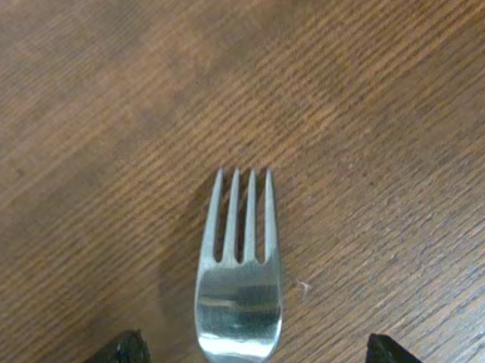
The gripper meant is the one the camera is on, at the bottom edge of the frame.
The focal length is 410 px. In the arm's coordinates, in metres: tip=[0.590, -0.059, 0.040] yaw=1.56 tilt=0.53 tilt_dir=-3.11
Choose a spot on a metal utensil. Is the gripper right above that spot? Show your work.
Metal utensil: pixel (238, 286)
Spot straight below the gripper: (253, 322)
Gap right in the image: about -0.005 m
Gap up in the image: about 0.011 m
Image right, in the arm's axes = (cos(yaw), sin(yaw)) = (cos(1.56), sin(1.56)) = (0.011, 1.000)
Image up, in the arm's axes = (-sin(yaw), cos(yaw)) = (-1.000, 0.011)
Move = gap right * image right + gap up * image up = -0.005 * (0.011, 1.000) + 0.011 * (-1.000, 0.011) = (-0.011, -0.005) m
Goal = tip + move = (0.590, -0.059) + (-0.011, -0.005) = (0.579, -0.064) m
Length of the move = sqrt((-0.011)^2 + (-0.005)^2) = 0.012 m
Lined up (within 0.02 m)? 0.012 < 0.02, so yes
